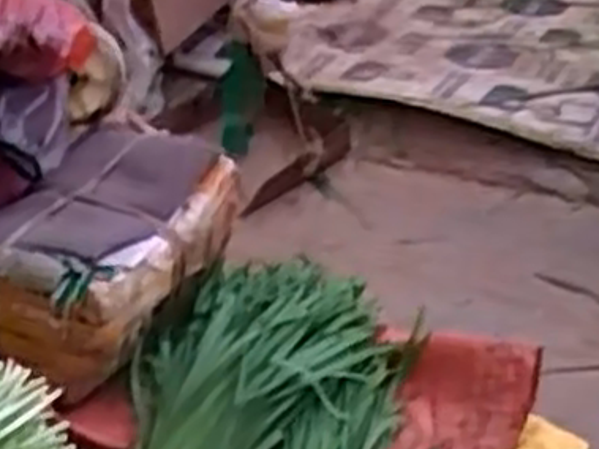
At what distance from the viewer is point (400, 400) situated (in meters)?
1.365

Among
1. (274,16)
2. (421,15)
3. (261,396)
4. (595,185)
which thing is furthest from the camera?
(421,15)

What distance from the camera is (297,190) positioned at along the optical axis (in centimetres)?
186.5

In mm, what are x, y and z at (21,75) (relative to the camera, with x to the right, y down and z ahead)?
(-302, -162, 1273)

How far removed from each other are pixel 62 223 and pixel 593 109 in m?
1.031

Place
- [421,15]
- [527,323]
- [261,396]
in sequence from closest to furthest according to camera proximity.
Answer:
[261,396], [527,323], [421,15]

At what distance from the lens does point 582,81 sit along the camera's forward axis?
219.8cm

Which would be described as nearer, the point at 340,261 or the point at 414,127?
the point at 340,261

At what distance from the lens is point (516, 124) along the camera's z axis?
6.484ft

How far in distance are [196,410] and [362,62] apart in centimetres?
114.2

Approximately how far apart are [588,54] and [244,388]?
4.534ft

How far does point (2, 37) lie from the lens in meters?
1.254

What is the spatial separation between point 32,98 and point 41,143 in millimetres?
51

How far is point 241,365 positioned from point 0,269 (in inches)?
11.42

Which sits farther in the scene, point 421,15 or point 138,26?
point 421,15

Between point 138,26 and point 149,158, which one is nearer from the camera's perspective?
point 149,158

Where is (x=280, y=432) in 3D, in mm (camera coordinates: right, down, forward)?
(-19, 210, 1202)

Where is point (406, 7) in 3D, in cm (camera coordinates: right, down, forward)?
(22.8, -46.1, 252.3)

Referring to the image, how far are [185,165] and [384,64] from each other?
849mm

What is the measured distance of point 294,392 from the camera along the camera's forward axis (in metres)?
1.218

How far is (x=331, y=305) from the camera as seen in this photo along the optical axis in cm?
137.3

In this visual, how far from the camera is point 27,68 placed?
127.6 centimetres

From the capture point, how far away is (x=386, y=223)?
5.882 ft
